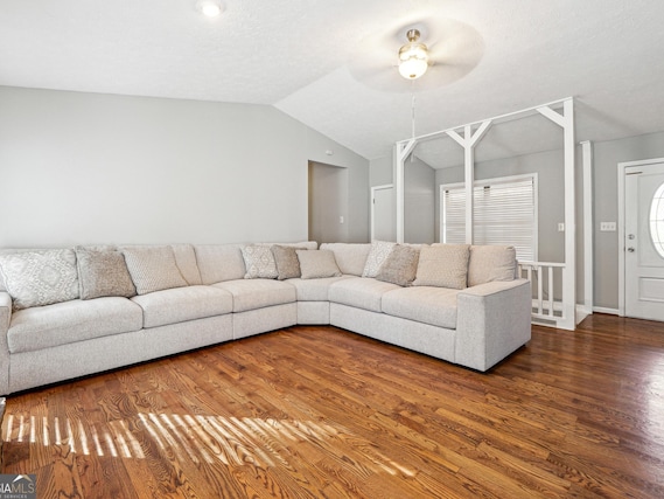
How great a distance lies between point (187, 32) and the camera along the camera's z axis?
8.82 ft

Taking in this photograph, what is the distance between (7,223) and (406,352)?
12.2ft

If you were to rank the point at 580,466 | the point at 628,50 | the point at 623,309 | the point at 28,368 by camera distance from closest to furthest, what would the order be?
the point at 580,466 < the point at 28,368 < the point at 628,50 < the point at 623,309

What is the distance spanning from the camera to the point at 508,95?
11.8 feet

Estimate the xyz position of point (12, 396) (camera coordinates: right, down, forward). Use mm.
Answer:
(-2033, 935, 2207)

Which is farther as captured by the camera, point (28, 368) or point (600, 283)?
point (600, 283)

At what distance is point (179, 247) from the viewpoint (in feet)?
12.2

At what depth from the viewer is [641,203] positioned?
13.2ft

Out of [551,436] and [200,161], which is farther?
[200,161]

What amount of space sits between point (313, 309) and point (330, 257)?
2.56ft

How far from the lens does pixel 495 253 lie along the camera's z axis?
3169 millimetres

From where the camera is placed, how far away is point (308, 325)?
12.6ft

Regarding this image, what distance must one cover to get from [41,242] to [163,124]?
170 cm

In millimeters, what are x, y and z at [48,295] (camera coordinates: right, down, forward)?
(-2169, 348, 2653)

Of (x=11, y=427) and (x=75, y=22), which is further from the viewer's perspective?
(x=75, y=22)

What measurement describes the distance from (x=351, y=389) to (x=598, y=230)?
4.02m

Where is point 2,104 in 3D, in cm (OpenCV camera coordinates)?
(-291, -128, 307)

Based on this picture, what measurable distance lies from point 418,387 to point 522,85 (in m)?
3.09

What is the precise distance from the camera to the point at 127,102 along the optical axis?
3650 mm

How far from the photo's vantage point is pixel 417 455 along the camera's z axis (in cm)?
158

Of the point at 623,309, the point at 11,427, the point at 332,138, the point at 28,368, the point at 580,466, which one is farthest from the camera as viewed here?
the point at 332,138

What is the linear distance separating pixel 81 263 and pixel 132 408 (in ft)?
4.90

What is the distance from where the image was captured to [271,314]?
3.52 m
